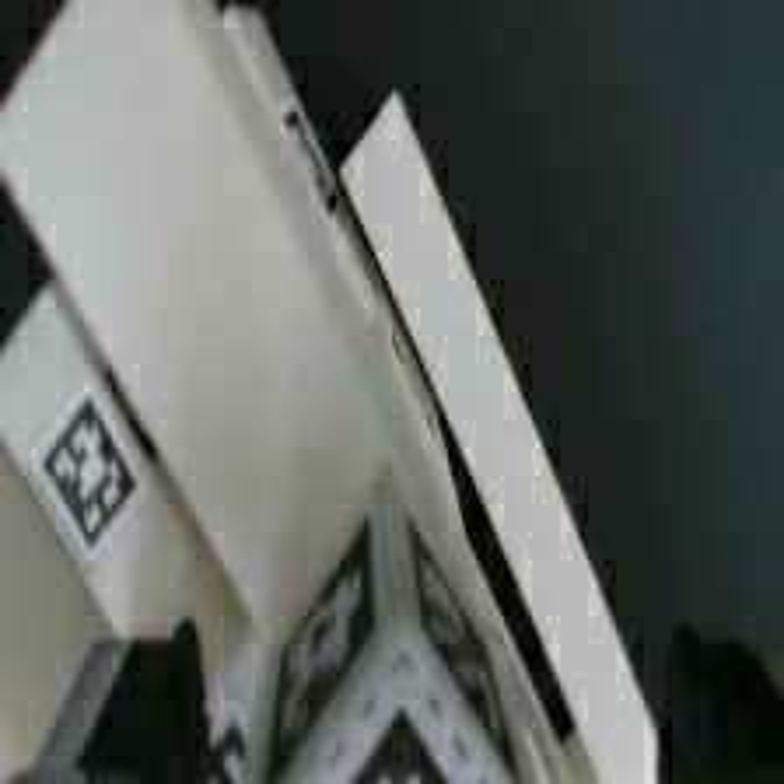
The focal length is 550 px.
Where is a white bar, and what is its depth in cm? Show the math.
Pixel: (393, 190)
Opposite edges: (470, 462), (538, 434)
Span in the image = √((538 − 470)² + (462 − 434)²) = 74 px
Actual span ≈ 2.1 cm
Distance from the camera = focal length × actual span / span in the image = 550 × 2.1 / 74 = 15.6 cm
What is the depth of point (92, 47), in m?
0.081
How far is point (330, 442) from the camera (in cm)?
9.3
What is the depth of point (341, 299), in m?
0.097
